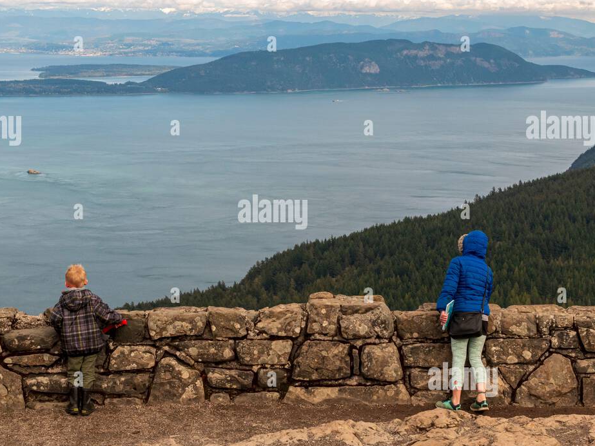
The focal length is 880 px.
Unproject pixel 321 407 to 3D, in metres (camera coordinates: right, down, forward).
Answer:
(0.24, 1.87, 8.91)

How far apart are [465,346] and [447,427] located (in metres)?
1.13

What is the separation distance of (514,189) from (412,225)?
15.7 metres

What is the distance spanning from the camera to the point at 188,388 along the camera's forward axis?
29.3 feet

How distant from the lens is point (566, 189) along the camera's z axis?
73.2m

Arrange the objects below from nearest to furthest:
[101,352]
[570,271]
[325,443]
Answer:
[325,443], [101,352], [570,271]

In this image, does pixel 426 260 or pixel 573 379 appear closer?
pixel 573 379

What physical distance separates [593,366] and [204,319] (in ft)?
13.1

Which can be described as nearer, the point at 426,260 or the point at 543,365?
the point at 543,365

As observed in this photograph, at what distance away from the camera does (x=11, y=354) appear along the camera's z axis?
348 inches

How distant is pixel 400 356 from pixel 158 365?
2.49m

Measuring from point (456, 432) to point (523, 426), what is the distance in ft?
1.95

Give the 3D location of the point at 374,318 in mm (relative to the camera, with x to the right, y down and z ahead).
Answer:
(792, 975, 9046)

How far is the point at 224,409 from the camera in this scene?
8.80 metres

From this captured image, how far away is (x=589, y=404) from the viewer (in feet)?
29.5

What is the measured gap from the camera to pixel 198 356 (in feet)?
29.5

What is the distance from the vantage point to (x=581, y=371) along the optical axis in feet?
29.6

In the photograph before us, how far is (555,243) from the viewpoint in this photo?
61.3 meters

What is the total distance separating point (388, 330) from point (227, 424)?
1.91 meters

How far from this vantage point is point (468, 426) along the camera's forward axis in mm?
7906

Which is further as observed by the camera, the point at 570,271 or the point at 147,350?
the point at 570,271

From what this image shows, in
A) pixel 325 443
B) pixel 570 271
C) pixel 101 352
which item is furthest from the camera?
pixel 570 271

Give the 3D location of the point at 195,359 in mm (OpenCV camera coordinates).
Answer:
(-1053, 1400, 9008)
